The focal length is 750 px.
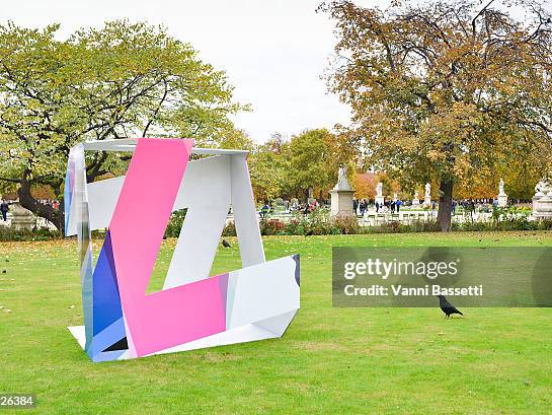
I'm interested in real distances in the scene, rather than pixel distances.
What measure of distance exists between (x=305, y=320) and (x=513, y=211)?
1004 inches

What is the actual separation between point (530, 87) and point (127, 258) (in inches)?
996

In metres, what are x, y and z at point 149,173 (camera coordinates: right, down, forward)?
(-1.33, -0.36, 7.82)

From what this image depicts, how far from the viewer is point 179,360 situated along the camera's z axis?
7.82m

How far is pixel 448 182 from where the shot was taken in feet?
104

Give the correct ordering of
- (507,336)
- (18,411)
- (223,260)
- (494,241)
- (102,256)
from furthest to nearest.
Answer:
1. (494,241)
2. (223,260)
3. (507,336)
4. (102,256)
5. (18,411)

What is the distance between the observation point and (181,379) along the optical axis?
6997mm

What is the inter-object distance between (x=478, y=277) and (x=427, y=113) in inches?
656

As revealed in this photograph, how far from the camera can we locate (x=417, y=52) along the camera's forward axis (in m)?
31.9

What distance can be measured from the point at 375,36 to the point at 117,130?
11190 millimetres

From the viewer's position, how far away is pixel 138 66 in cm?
2699

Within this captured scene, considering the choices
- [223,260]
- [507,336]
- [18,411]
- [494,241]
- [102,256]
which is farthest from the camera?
[494,241]

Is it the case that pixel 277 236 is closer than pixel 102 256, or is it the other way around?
pixel 102 256

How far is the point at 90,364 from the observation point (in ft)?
24.9

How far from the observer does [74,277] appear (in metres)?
15.3

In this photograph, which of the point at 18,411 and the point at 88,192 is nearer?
the point at 18,411

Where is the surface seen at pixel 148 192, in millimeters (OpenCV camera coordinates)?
(-1337, -159, 7817)

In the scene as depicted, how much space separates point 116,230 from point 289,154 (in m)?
61.0

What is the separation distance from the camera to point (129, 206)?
303 inches

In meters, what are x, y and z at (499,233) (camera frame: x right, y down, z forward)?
(8.68, 1.02, 28.93)

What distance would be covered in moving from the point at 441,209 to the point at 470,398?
2617cm

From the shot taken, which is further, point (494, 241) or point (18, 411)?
point (494, 241)

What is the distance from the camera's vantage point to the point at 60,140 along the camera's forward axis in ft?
84.8
